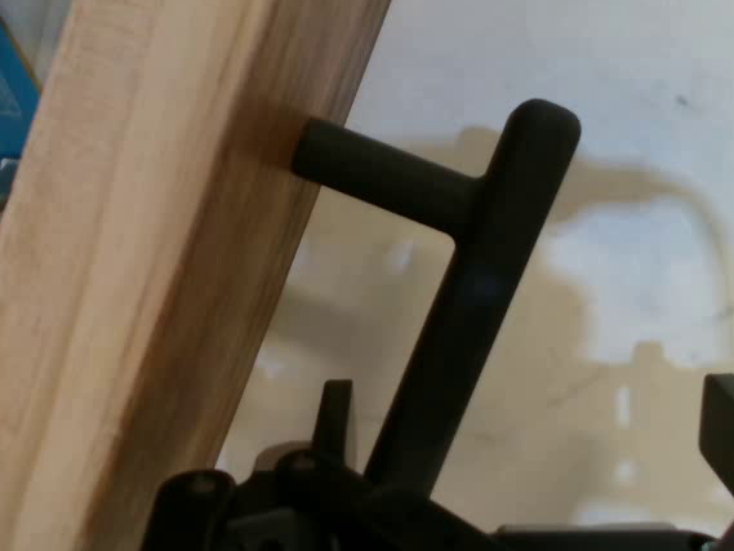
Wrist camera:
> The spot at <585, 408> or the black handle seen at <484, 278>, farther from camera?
the spot at <585, 408>
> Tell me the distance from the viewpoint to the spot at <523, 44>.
about 9.0 inches
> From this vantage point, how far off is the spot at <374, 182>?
about 6.0 inches
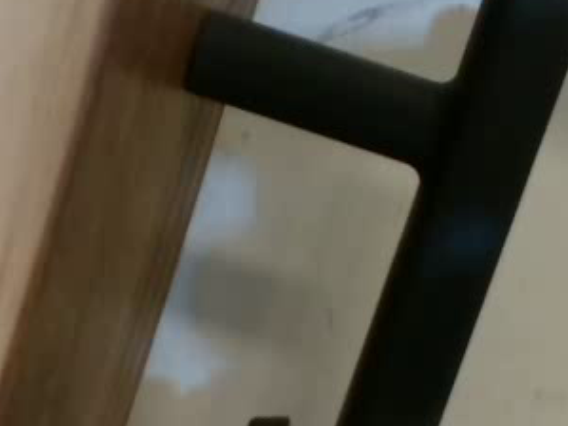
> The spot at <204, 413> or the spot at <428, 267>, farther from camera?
the spot at <204, 413>
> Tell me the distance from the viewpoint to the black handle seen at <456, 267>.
about 6.2 inches
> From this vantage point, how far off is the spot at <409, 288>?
about 6.2 inches
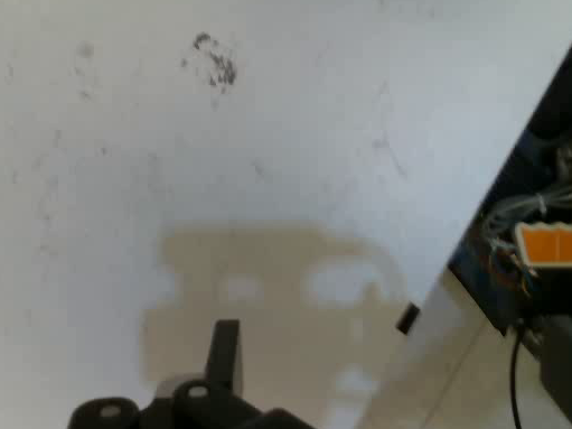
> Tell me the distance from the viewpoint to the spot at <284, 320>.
about 15.9 inches
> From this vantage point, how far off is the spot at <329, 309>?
about 15.8 inches
